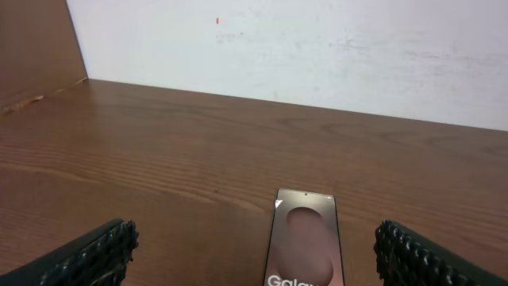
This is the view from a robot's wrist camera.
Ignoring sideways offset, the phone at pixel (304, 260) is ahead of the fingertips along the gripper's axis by 10.8 cm.
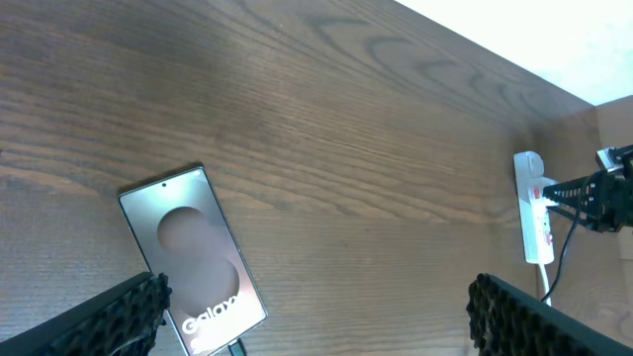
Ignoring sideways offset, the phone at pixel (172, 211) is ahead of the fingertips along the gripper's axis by 17.4 cm.
